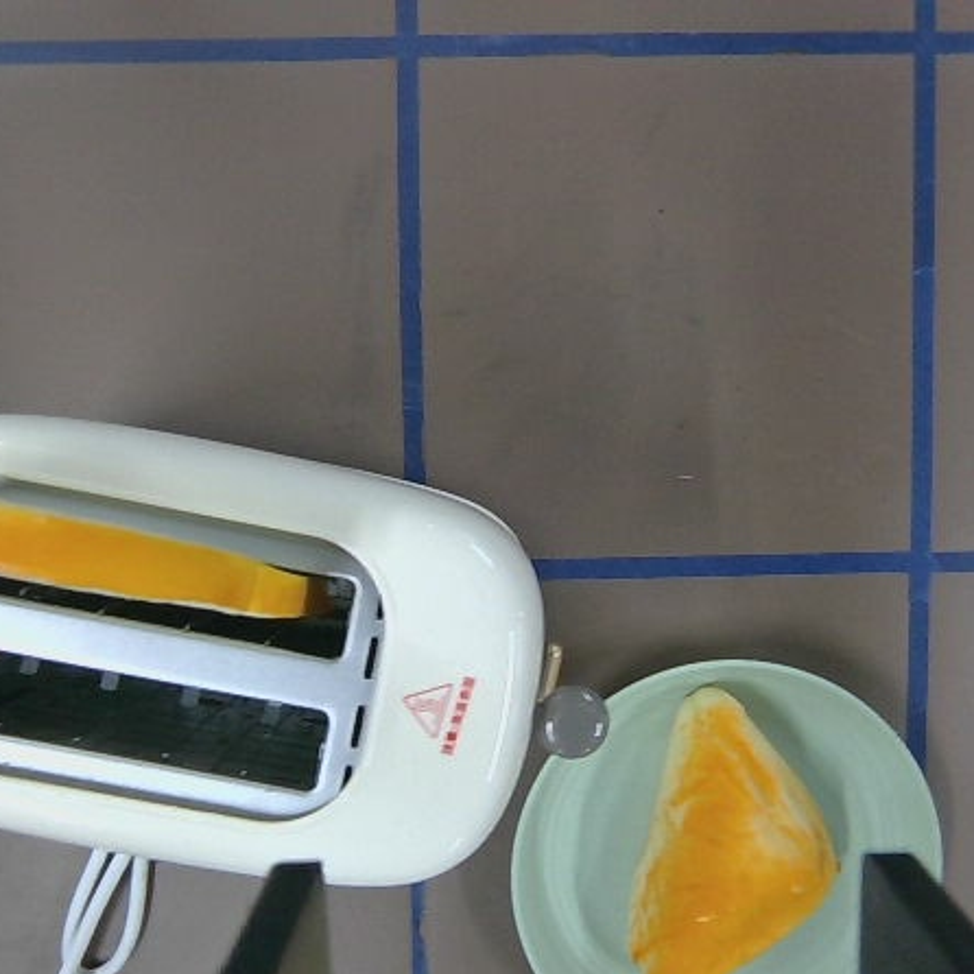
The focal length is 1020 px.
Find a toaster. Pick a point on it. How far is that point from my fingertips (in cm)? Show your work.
Where the fingertips would meet: at (587, 889), depth ≈ 16.0 cm
Toaster: at (350, 737), depth ≈ 31.7 cm
Forward = object depth - fingertip depth = 31.7 - 16.0 = 15.7 cm
Right of the fingertips ≈ -6.3 cm
Down from the fingertips ≈ 0.9 cm
Distance = sqrt(forward^2 + right^2 + down^2) = sqrt(15.7^2 + (-6.3)^2 + 0.9^2) = 16.9 cm
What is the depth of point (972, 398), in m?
0.477
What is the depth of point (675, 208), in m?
0.467
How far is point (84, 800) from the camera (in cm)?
31.0
